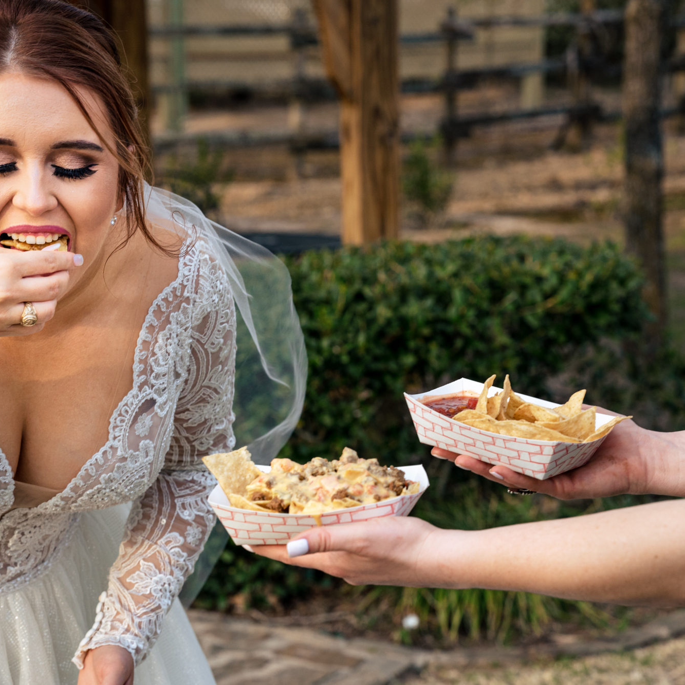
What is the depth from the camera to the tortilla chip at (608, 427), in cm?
189.0
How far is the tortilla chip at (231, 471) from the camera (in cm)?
186.5
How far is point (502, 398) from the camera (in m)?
1.989
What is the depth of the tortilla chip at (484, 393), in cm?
197.7
